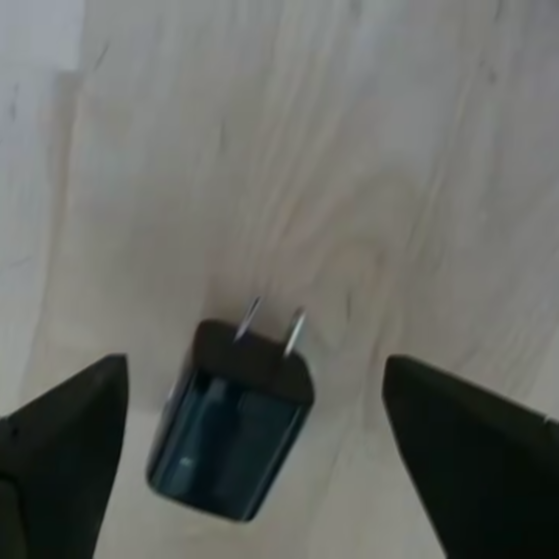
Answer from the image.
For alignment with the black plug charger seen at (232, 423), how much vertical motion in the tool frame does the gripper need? 1.4 centimetres down
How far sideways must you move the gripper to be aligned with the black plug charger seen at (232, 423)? 0.5 centimetres to the left
